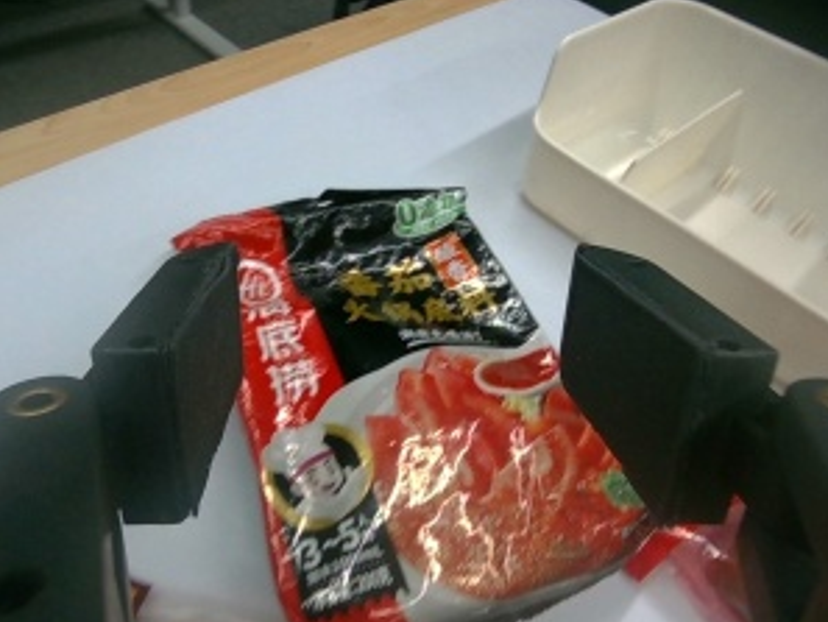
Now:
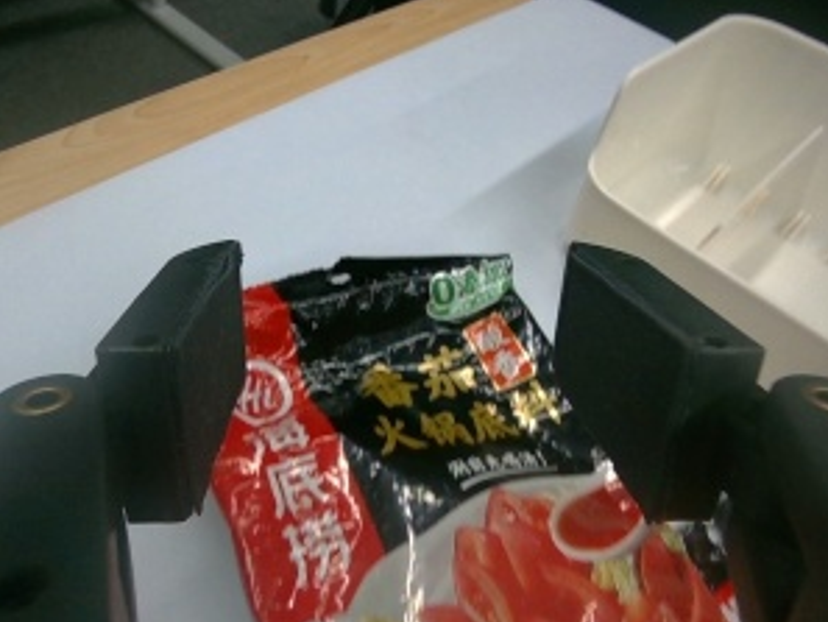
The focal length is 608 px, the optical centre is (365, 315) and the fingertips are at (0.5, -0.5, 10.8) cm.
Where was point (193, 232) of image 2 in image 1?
[204, 178]
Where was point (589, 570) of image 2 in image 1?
[501, 400]
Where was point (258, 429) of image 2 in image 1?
[252, 307]
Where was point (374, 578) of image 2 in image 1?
[335, 399]
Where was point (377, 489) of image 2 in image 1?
[341, 344]
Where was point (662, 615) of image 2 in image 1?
[555, 431]
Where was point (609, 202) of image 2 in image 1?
[561, 154]
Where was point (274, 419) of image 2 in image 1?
[265, 302]
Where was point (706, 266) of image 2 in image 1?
[649, 209]
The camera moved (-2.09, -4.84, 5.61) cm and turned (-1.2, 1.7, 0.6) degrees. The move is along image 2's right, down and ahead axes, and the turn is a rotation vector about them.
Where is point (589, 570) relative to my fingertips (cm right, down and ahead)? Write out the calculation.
In image 1: (501, 400)
Lens distortion: small
Without the rotation = (501, 400) rotated by (1.2, -1.7, -0.6) degrees = (483, 385)
Disparity in y = 385 - 570 = -185 px
Pixels from centre = 385 - 315 = 70 px
Depth = (focal length * move down - pixels from centre * move ahead) / disparity = (608 * (-4.84) - 70 * 5.61) / (-185) = (-2942.72 - 392.7) / (-185) = -3335.42 / (-185) = 18.0 cm
Right of the camera = (x - centre x) * depth / focal length = (589 - 365) * 18.0 / 608 = 6.6 cm
Down from the camera = (y - centre y) * depth / focal length = (570 - 315) * 18.0 / 608 = 7.5 cm
From the fingertips = (right, down, depth) - fingertips = (6.6, 7.5, 18.0) - (0.5, -0.5, 10.8) = (6.1, 8.0, 7.2) cm
Is that point where the fingertips would close? no
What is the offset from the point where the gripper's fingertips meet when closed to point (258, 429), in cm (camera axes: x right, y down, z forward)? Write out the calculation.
In image 1: (252, 307)
Lens distortion: small
Without the rotation = (252, 307) rotated by (1.2, -1.7, -0.6) degrees = (233, 295)
Disparity in y = 295 - 429 = -134 px
Pixels from centre = 295 - 315 = -20 px
Depth = (focal length * move down - pixels from centre * move ahead) / disparity = (608 * (-4.84) - (-20) * 5.61) / (-134) = (-2942.72 - (-112.2)) / (-134) = -2830.52 / (-134) = 21.1 cm
Right of the camera = (x - centre x) * depth / focal length = (258 - 365) * 21.1 / 608 = -3.7 cm
Down from the camera = (y - centre y) * depth / focal length = (429 - 315) * 21.1 / 608 = 4.0 cm
From the fingertips = (right, down, depth) - fingertips = (-3.7, 4.0, 21.1) - (0.5, -0.5, 10.8) = (-4.2, 4.5, 10.3) cm
Is that point where the fingertips would close? no
